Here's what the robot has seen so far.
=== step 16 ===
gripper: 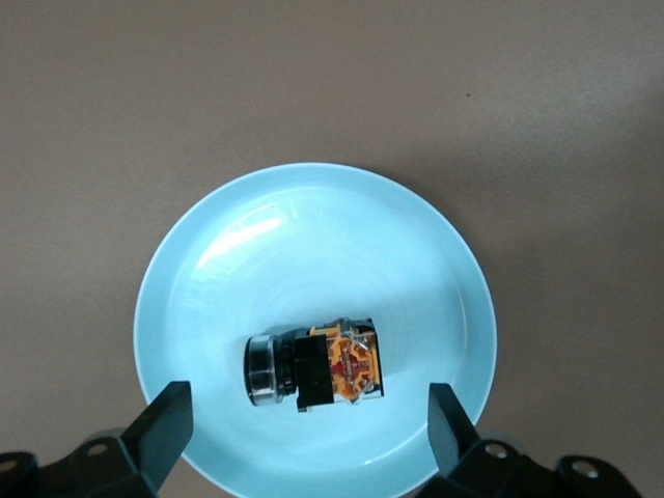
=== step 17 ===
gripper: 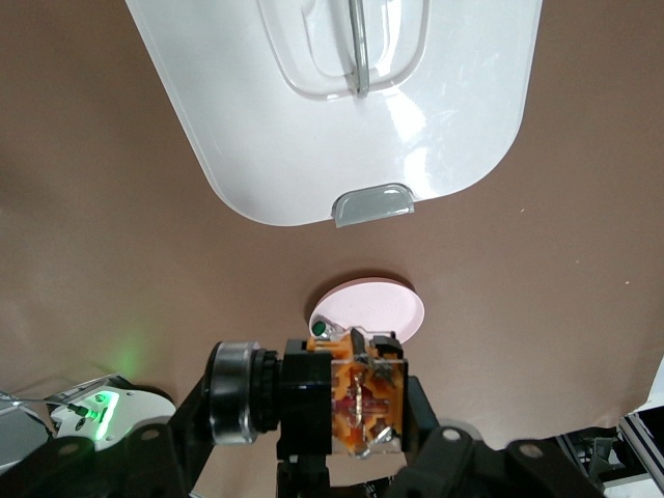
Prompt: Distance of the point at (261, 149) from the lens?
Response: 27.7 centimetres

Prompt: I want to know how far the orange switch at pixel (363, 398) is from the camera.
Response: 12.9 centimetres

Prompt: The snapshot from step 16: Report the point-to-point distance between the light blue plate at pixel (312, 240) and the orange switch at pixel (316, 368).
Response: 6.5 centimetres

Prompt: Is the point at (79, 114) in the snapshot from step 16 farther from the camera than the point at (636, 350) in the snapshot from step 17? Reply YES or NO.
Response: NO

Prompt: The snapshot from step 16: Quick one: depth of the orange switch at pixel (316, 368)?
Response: 19.4 centimetres

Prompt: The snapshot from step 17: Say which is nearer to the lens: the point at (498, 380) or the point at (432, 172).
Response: The point at (432, 172)

